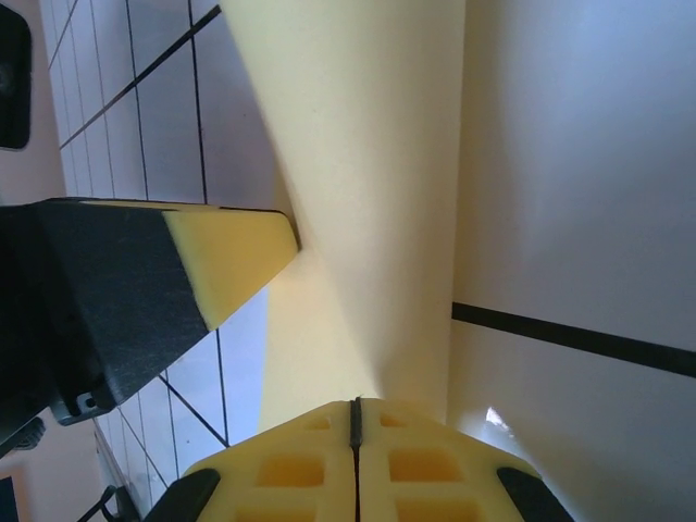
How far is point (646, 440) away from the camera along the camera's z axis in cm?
7.0

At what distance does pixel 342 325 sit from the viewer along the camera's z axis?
0.132 meters

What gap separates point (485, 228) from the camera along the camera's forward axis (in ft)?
0.289

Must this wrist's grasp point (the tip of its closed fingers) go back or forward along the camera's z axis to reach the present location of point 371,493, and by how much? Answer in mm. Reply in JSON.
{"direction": "back", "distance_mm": 35}

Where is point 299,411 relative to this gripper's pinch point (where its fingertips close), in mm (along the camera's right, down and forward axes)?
(-20, 20, 66)

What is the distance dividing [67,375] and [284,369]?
7.0 centimetres

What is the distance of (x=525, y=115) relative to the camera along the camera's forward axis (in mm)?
79

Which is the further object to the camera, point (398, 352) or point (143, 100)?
point (143, 100)

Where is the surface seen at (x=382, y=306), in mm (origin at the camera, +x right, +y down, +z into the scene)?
(9, 11, 113)

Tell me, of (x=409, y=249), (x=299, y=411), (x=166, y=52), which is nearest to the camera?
(x=409, y=249)

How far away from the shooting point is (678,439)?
67 millimetres

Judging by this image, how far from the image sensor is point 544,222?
0.258 feet

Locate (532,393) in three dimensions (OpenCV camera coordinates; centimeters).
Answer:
(3.7, 2.5, 8.5)

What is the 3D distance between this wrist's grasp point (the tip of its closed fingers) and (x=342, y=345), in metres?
0.041

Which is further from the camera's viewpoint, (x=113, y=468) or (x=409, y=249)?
(x=113, y=468)

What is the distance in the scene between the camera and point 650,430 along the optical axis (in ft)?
0.228

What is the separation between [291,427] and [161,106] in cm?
21.5

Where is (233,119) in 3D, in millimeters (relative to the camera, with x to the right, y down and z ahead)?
(-45, -58, 169)

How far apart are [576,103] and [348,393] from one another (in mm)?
99

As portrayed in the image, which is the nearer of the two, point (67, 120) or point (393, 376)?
point (393, 376)

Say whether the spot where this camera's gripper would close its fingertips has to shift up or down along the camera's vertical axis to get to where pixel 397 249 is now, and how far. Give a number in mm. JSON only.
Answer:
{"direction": "up", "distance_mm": 38}

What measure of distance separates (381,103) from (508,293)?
0.173 feet

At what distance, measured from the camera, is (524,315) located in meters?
0.084

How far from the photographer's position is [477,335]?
0.306 feet

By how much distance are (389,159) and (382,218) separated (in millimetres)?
15

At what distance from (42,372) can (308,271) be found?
0.081 meters

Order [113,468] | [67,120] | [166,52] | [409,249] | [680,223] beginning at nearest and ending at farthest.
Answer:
[680,223]
[409,249]
[166,52]
[67,120]
[113,468]
